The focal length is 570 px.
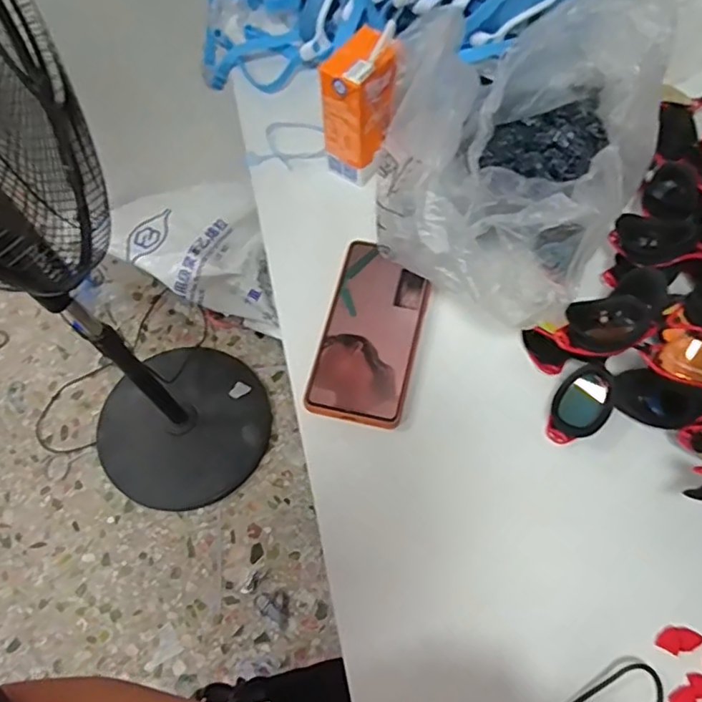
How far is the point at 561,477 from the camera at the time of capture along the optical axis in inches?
16.48

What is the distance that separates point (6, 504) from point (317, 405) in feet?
3.645

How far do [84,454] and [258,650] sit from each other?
58.7 cm

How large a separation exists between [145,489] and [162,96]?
76.7 centimetres

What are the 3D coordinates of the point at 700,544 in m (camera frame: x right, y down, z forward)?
(0.248, 0.138, 0.391)

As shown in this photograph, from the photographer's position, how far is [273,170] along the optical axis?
57.8 centimetres

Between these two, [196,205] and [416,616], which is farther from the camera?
[196,205]

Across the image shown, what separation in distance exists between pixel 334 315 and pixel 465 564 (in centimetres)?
22.2

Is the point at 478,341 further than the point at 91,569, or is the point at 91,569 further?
the point at 91,569

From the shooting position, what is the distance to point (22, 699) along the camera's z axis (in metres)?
0.312

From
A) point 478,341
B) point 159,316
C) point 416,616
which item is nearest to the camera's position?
point 416,616

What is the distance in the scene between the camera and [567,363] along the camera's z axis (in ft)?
1.499

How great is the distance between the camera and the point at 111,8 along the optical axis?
893mm

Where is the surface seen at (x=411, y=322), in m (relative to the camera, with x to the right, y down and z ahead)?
(0.050, -0.023, 0.480)

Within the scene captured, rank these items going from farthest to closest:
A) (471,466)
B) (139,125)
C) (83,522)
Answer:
1. (83,522)
2. (139,125)
3. (471,466)

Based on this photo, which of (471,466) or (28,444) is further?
(28,444)

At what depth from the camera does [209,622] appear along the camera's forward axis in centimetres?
109.7

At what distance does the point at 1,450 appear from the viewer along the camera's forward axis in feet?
4.248

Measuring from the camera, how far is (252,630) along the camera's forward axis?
1085mm

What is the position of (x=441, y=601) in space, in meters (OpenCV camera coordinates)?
(0.063, 0.172, 0.378)

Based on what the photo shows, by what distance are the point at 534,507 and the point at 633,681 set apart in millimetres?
126

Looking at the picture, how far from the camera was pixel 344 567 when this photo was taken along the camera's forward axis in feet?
1.279

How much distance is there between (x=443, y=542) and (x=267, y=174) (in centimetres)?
38.4
